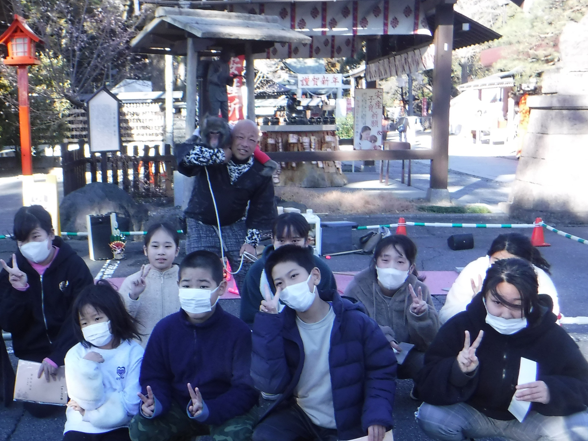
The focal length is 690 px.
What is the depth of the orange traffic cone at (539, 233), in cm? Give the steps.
Edges: (536, 217), (546, 246)
Actual span ≈ 37.2 cm
Span in pixels = √((546 - 536)² + (246 - 217)²) = 31 px
Distance from the camera = focal length × actual span / span in pixels = 690 × 37.2 / 31 = 828.0 cm
